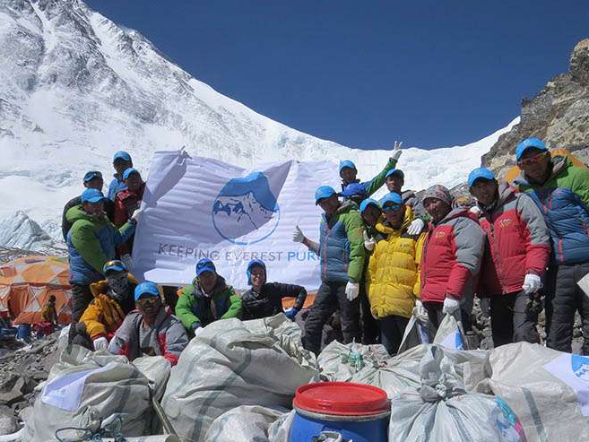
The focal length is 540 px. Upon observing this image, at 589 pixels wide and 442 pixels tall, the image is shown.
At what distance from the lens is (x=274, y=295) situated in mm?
4805

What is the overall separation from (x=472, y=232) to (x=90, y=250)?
3110 mm

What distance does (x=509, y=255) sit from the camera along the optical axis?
364cm

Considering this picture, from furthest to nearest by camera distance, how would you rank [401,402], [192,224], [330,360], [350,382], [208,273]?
[192,224] → [208,273] → [330,360] → [350,382] → [401,402]

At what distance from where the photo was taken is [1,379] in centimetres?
618

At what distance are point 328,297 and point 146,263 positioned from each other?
6.32 feet

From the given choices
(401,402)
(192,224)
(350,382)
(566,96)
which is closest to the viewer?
(401,402)

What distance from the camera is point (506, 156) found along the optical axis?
26248 millimetres

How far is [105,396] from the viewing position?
2.61 m

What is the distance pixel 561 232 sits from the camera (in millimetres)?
3543

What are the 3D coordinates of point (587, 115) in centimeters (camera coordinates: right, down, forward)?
(1069, -385, 1971)

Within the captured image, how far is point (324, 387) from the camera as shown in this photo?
258 cm

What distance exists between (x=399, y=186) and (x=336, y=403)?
129 inches

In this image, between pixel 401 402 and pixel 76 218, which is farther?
pixel 76 218

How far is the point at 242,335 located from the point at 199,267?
1483 millimetres

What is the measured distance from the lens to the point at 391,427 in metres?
2.26

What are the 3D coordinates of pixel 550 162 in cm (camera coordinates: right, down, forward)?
(174, -39, 366)

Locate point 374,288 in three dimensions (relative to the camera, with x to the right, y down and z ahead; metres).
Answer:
(0.64, 0.54, 4.33)

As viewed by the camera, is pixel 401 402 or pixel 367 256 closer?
pixel 401 402

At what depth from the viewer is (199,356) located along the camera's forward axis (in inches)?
114

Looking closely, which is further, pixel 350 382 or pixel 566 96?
pixel 566 96

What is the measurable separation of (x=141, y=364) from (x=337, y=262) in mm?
2075

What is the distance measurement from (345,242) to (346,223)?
170 mm
